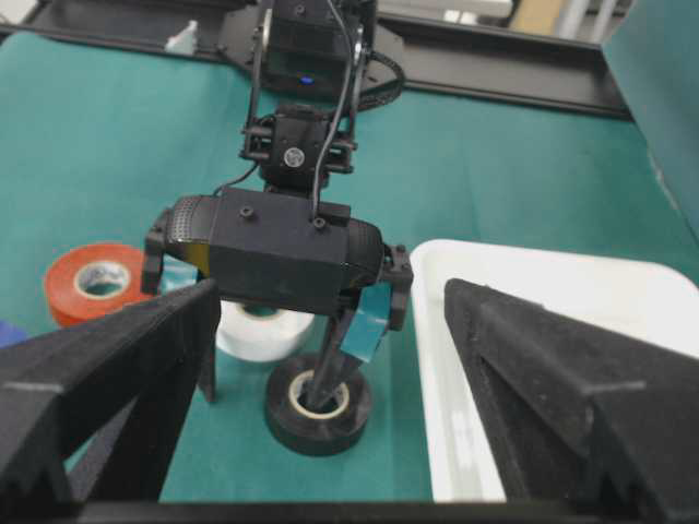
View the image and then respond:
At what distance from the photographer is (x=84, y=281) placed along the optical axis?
0.455 m

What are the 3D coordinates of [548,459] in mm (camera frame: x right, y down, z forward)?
(33, 31, 118)

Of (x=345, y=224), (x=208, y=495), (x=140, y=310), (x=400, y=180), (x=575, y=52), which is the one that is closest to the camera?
(x=140, y=310)

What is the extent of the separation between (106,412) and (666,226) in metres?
0.620

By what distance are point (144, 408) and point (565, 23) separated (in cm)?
225.7

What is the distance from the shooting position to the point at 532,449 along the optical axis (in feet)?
0.396

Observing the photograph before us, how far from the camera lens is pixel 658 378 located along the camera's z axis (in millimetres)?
90

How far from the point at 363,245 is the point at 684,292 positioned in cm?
29.5

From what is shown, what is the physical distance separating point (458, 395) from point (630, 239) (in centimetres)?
25.0

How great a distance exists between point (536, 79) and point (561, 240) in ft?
0.929

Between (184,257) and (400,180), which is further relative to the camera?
(400,180)

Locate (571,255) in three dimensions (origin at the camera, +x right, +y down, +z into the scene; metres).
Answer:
(0.160, -0.011, 0.507)

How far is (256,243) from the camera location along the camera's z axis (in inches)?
11.96

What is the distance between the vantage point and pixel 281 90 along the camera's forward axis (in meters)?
0.682

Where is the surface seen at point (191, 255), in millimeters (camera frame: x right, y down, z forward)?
(-70, -7, 318)

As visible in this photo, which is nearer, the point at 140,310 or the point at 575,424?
the point at 575,424

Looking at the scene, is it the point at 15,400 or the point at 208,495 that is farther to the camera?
the point at 208,495

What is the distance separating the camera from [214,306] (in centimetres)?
15.1

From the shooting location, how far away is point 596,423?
0.082 m

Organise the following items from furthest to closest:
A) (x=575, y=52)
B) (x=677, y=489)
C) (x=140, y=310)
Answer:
(x=575, y=52) → (x=140, y=310) → (x=677, y=489)

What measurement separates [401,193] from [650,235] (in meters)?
0.219

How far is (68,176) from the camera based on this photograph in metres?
0.553

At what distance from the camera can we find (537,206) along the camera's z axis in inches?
24.48
